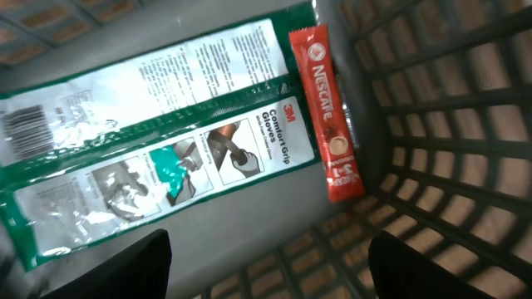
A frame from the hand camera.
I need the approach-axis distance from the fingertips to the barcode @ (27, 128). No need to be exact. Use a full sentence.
The approach depth from the fingertips to the barcode @ (27, 128) is about 12 cm.
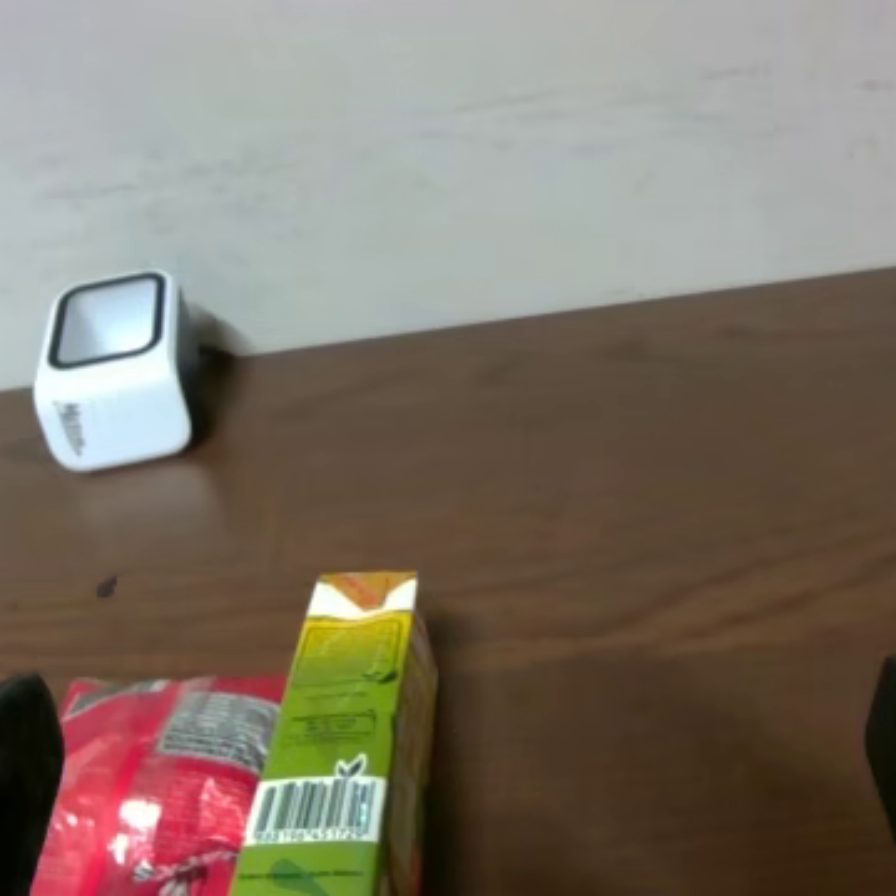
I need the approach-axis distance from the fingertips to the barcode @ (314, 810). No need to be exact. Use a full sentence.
The approach depth from the fingertips to the barcode @ (314, 810) is about 8 cm.
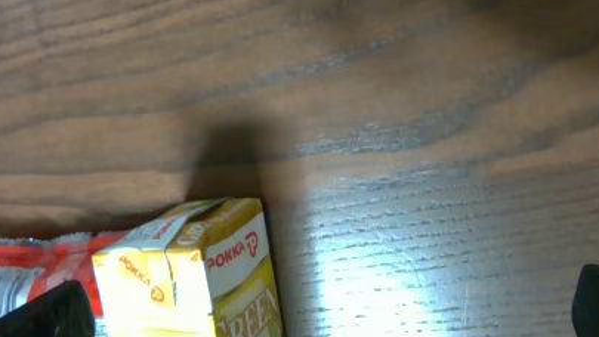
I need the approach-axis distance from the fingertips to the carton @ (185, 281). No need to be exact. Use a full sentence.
The approach depth from the fingertips to the carton @ (185, 281) is about 4 cm.
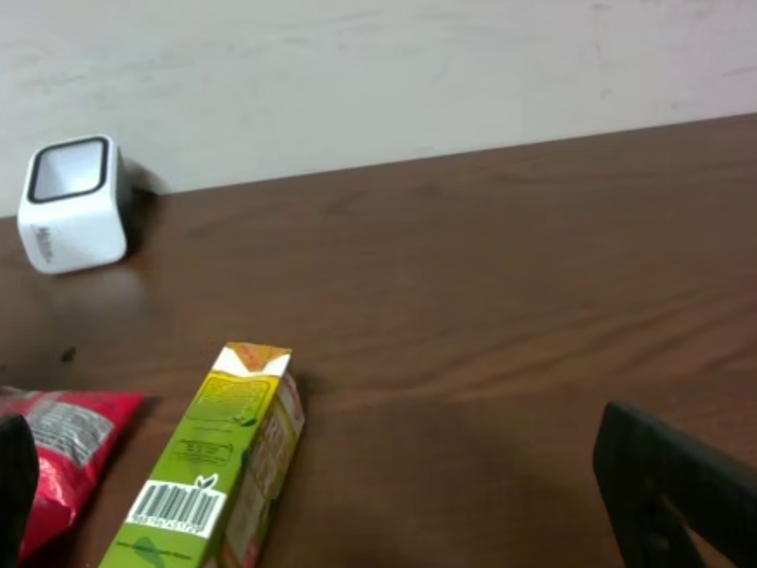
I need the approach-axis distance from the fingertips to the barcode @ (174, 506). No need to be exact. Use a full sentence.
The approach depth from the fingertips to the barcode @ (174, 506) is about 9 cm.
